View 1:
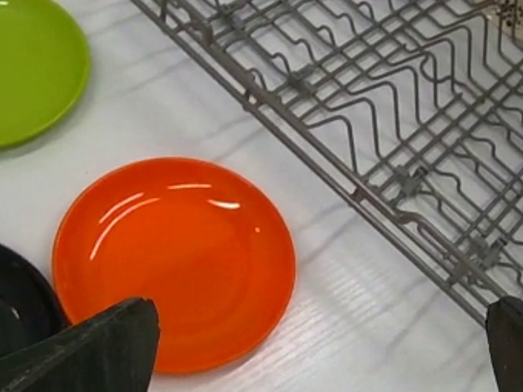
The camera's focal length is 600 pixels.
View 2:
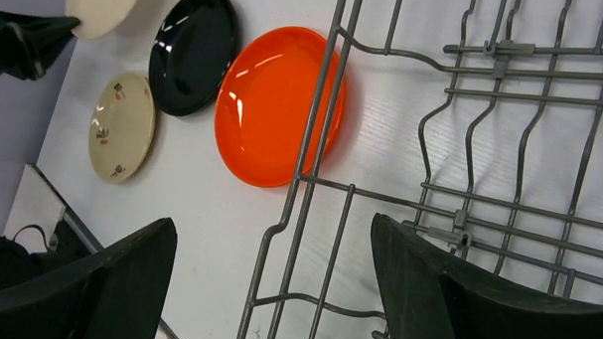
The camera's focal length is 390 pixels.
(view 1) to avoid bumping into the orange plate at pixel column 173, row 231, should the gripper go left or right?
Right
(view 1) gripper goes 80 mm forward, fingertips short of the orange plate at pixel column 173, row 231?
Yes
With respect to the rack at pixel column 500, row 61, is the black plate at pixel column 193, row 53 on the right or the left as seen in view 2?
Left
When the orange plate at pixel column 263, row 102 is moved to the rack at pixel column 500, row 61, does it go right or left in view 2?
Right
